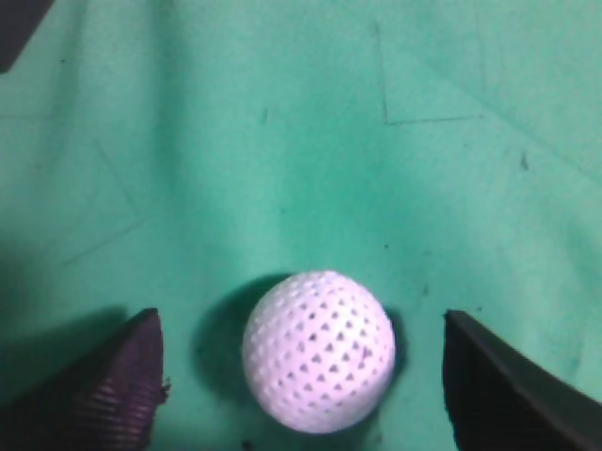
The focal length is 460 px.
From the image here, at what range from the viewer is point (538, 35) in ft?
0.47

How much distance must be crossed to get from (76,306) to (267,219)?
0.225 feet

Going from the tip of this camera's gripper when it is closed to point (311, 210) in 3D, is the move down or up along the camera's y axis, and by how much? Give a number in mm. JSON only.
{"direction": "up", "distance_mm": 25}

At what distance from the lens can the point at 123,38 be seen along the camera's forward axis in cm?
15.0

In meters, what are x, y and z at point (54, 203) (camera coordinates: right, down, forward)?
(-0.081, -0.002, 0.151)

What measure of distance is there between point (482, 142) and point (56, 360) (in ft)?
0.51

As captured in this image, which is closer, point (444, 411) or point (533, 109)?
point (444, 411)

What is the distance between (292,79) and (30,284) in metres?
0.11

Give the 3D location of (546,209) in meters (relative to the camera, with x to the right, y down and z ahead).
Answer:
(0.076, 0.000, 0.146)

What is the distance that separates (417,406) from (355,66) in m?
0.10

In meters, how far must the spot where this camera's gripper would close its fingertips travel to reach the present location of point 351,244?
0.04

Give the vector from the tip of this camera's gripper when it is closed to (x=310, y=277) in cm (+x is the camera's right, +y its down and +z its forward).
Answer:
(0.3, -0.7, 0.3)

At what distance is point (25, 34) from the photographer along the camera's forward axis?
13.7cm

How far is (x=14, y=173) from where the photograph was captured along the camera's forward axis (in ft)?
0.50

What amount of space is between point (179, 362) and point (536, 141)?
123mm

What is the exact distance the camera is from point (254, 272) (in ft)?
0.49

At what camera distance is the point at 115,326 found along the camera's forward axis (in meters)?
0.15

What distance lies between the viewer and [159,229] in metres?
0.15

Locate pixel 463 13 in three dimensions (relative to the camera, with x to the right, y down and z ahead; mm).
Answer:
(50, -61, 146)

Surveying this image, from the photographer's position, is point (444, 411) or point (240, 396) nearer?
point (444, 411)

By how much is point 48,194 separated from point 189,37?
0.07 meters

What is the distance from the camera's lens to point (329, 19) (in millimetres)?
148

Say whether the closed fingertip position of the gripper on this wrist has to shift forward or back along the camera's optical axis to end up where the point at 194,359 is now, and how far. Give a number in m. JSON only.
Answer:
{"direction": "back", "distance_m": 0.028}

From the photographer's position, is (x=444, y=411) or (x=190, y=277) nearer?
(x=444, y=411)

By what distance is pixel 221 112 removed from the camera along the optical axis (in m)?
0.15
